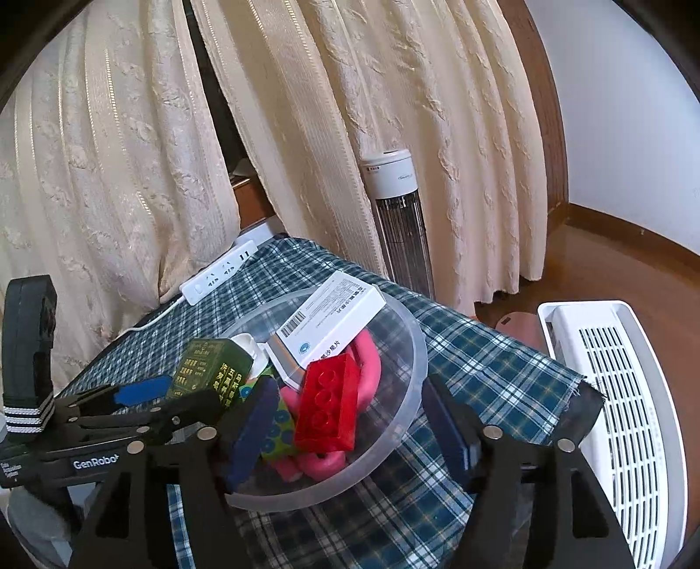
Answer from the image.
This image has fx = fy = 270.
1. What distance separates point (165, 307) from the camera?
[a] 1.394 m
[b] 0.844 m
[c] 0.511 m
[c] 0.511 m
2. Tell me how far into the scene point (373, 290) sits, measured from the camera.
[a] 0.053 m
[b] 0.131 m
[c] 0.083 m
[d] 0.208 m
[d] 0.208 m
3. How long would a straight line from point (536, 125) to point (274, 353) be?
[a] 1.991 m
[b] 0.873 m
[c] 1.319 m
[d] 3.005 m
[c] 1.319 m
